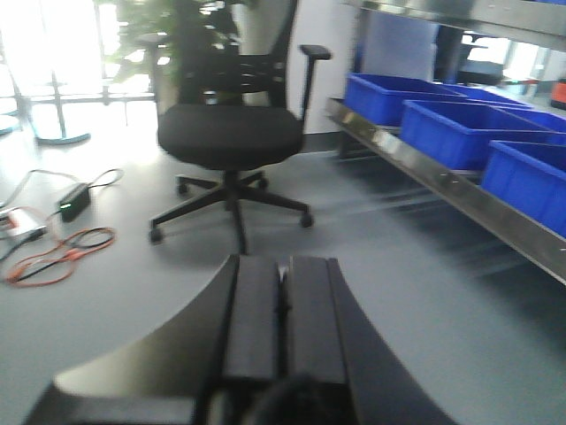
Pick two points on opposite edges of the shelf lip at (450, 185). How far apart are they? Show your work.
True size ≈ 9.9 cm
Edge pixels: (442, 197), (459, 173)
Apparent size = √((459 - 442)² + (197 - 173)²) = 29 px
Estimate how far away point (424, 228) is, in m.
1.811
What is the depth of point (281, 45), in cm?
167.2
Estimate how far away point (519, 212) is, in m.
1.246
